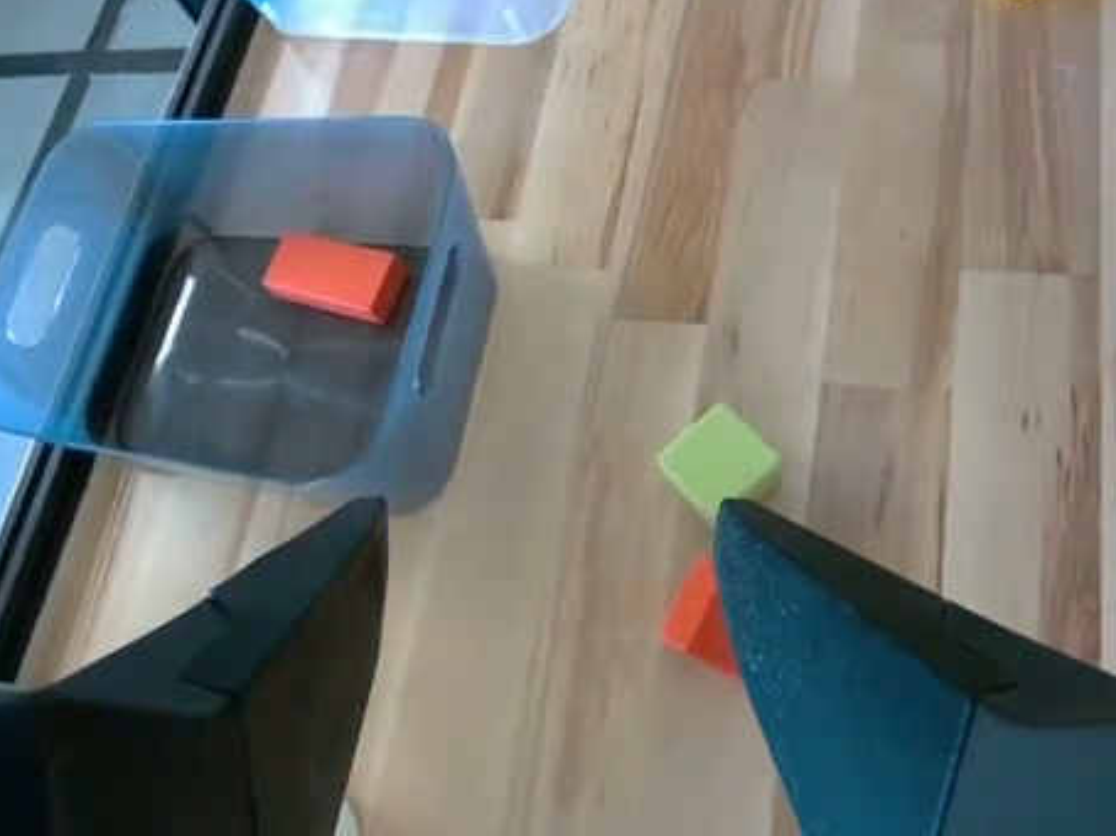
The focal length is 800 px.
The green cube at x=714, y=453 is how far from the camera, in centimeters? about 26.9 centimeters
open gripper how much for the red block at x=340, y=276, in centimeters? about 3.3 centimeters
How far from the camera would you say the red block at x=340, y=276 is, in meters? about 0.360 meters
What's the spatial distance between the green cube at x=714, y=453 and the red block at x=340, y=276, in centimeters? about 18.5 centimeters
